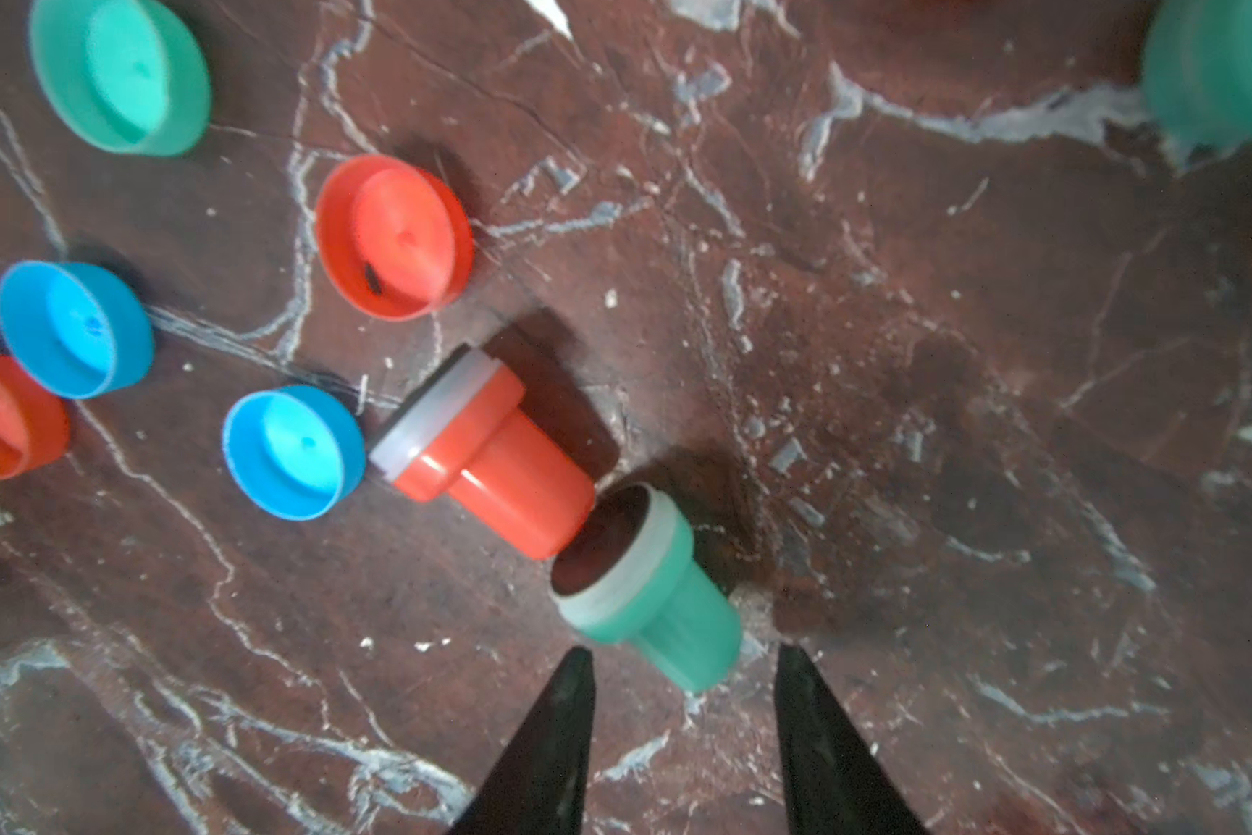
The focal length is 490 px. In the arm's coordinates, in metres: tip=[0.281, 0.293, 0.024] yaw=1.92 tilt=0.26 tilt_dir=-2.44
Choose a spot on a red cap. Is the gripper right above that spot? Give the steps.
Red cap: at (395, 236)
Where the gripper would land: (685, 671)
Offset right in the picture ≈ -0.056 m
Offset up in the picture ≈ 0.076 m
Picture right, in the arm's axes = (cos(yaw), sin(yaw)) = (cos(1.92), sin(1.92)) = (-0.342, 0.940)
Picture up, in the arm's axes = (-sin(yaw), cos(yaw)) = (-0.940, -0.342)
Move = offset right × picture right + offset up × picture up = -0.056 × (-0.342, 0.940) + 0.076 × (-0.940, -0.342) = (-0.052, -0.079) m
New position = tip + move = (0.281, 0.293) + (-0.052, -0.079) = (0.229, 0.214) m
Distance to move = √((-0.052)² + (-0.079)²) = 0.095 m
Lined up (within 0.02 m)? 0.095 ≥ 0.02, so no
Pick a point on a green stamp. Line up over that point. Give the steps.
Green stamp: at (652, 590)
Where the gripper would land: (685, 671)
Offset right in the picture ≈ -0.005 m
Offset up in the picture ≈ 0.022 m
Picture right, in the arm's axes = (cos(yaw), sin(yaw)) = (cos(1.92), sin(1.92)) = (-0.342, 0.940)
Picture up, in the arm's axes = (-sin(yaw), cos(yaw)) = (-0.940, -0.342)
Move = offset right × picture right + offset up × picture up = -0.005 × (-0.342, 0.940) + 0.022 × (-0.940, -0.342) = (-0.019, -0.012) m
New position = tip + move = (0.281, 0.293) + (-0.019, -0.012) = (0.262, 0.281) m
Distance to move = √((-0.019)² + (-0.012)²) = 0.022 m
Lined up to begin with (within 0.02 m)? 0.022 ≥ 0.02, so no
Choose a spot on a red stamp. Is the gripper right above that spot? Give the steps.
Red stamp: at (489, 455)
Where the gripper would land: (685, 671)
Offset right in the picture ≈ -0.032 m
Offset up in the picture ≈ 0.043 m
Picture right, in the arm's axes = (cos(yaw), sin(yaw)) = (cos(1.92), sin(1.92)) = (-0.342, 0.940)
Picture up, in the arm's axes = (-sin(yaw), cos(yaw)) = (-0.940, -0.342)
Move = offset right × picture right + offset up × picture up = -0.032 × (-0.342, 0.940) + 0.043 × (-0.940, -0.342) = (-0.029, -0.045) m
New position = tip + move = (0.281, 0.293) + (-0.029, -0.045) = (0.252, 0.248) m
Distance to move = √((-0.029)² + (-0.045)²) = 0.054 m
Lined up (within 0.02 m)? 0.054 ≥ 0.02, so no
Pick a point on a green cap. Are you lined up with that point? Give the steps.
Green cap: at (119, 64)
Where the gripper would land: (685, 671)
Offset right in the picture ≈ -0.108 m
Offset up in the picture ≈ 0.104 m
Picture right, in the arm's axes = (cos(yaw), sin(yaw)) = (cos(1.92), sin(1.92)) = (-0.342, 0.940)
Picture up, in the arm's axes = (-sin(yaw), cos(yaw)) = (-0.940, -0.342)
Move = offset right × picture right + offset up × picture up = -0.108 × (-0.342, 0.940) + 0.104 × (-0.940, -0.342) = (-0.061, -0.137) m
New position = tip + move = (0.281, 0.293) + (-0.061, -0.137) = (0.220, 0.156) m
Distance to move = √((-0.061)² + (-0.137)²) = 0.150 m
Lined up (within 0.02 m)? 0.150 ≥ 0.02, so no
